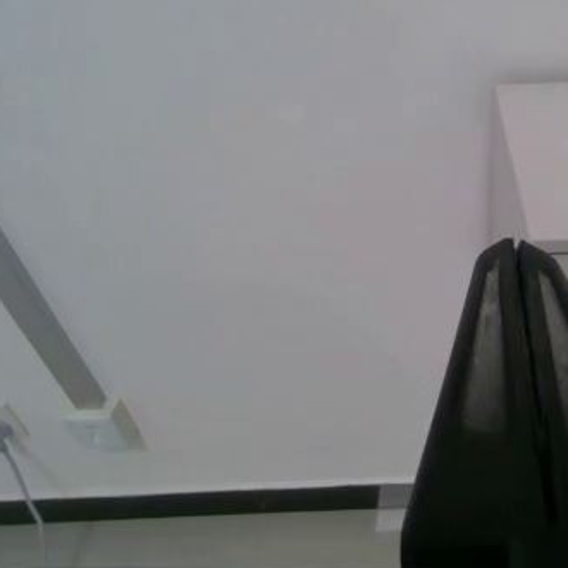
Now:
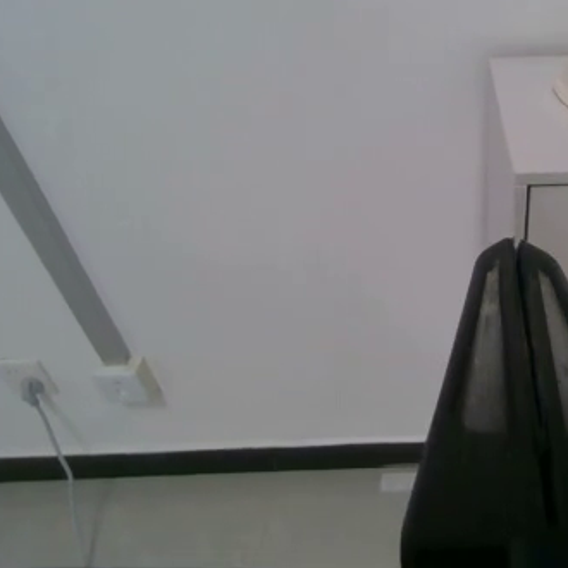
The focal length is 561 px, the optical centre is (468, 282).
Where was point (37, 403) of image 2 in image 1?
[4, 448]
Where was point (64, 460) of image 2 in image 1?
[32, 504]
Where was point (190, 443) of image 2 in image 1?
[172, 485]
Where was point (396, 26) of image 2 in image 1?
[391, 48]
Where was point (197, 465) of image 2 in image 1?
[180, 508]
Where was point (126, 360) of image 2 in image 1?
[101, 403]
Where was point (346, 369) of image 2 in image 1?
[339, 411]
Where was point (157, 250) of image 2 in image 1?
[129, 289]
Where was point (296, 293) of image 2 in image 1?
[283, 334]
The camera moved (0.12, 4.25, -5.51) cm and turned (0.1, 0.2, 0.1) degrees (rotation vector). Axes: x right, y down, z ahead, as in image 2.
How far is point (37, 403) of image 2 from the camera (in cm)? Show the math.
In image 1: (4, 448)
Lens distortion: too large to triangulate
Estimated depth ≈ 70.2 cm
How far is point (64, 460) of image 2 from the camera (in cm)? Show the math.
In image 1: (32, 504)
Lens distortion: too large to triangulate
Estimated depth ≈ 75.6 cm
